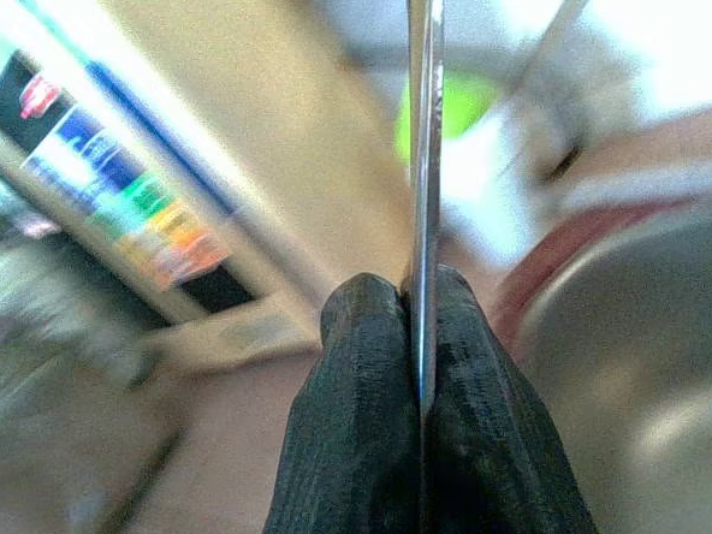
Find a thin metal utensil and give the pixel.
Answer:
(426, 154)

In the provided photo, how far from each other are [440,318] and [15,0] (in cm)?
22.6

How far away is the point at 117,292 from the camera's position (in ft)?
1.050

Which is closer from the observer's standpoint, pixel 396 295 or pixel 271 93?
pixel 396 295

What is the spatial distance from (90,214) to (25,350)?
0.101 m

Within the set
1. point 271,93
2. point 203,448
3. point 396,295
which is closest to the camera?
point 396,295

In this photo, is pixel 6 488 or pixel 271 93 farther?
pixel 6 488

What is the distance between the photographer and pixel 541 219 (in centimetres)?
27.2

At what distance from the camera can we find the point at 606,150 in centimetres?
29.5

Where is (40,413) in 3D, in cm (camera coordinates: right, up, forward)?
(-18.8, -8.7, 29.0)

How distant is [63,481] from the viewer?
11.56 inches

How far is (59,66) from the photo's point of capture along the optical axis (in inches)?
8.13

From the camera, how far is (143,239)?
26.6cm

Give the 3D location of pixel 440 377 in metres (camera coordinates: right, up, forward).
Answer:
(0.011, -0.015, 0.065)

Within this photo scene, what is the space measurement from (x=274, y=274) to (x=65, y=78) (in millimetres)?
128

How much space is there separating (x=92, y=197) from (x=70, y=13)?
0.324ft

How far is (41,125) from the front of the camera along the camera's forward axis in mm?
235

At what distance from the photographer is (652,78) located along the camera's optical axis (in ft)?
0.890
